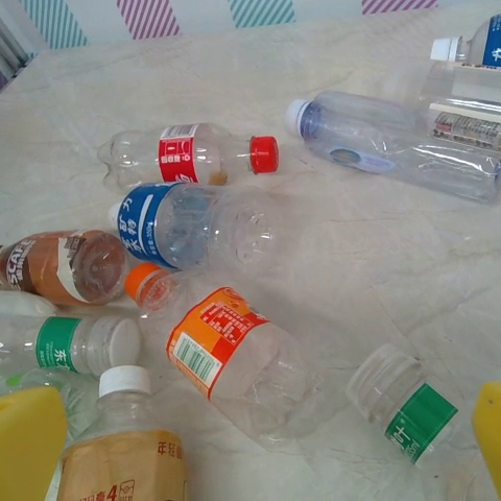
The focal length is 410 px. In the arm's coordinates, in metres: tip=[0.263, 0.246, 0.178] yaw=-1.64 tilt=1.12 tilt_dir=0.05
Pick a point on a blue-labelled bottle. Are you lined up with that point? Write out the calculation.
Blue-labelled bottle: pixel (176, 224)
Where the gripper would land if it went straight down: (339, 496)
Offset right in the image ≈ -0.088 m
Offset up in the image ≈ 0.160 m
Image right, in the arm's axes = (cos(yaw), sin(yaw)) = (cos(-1.64), sin(-1.64)) = (-0.069, -0.998)
Image up, in the arm's axes = (-sin(yaw), cos(yaw)) = (0.998, -0.069)
Move = offset right · image right + offset up · image up = -0.088 · (-0.069, -0.998) + 0.160 · (0.998, -0.069) = (0.166, 0.077) m
Target = tip + move = (0.263, 0.246) + (0.166, 0.077) = (0.429, 0.323) m
Distance to move = √(0.166² + 0.077²) = 0.183 m
Lined up (within 0.02 m)? 0.183 ≥ 0.02, so no
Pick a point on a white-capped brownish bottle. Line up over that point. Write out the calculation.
White-capped brownish bottle: pixel (72, 268)
Where the gripper would land if it went straight down: (339, 496)
Offset right in the image ≈ -0.164 m
Offset up in the image ≈ 0.135 m
Image right, in the arm's axes = (cos(yaw), sin(yaw)) = (cos(-1.64), sin(-1.64)) = (-0.069, -0.998)
Image up, in the arm's axes = (-sin(yaw), cos(yaw)) = (0.998, -0.069)
Move = offset right · image right + offset up · image up = -0.164 · (-0.069, -0.998) + 0.135 · (0.998, -0.069) = (0.146, 0.154) m
Target = tip + move = (0.263, 0.246) + (0.146, 0.154) = (0.409, 0.400) m
Distance to move = √(0.146² + 0.154²) = 0.212 m
Already lined up (within 0.02 m)? 0.212 ≥ 0.02, so no
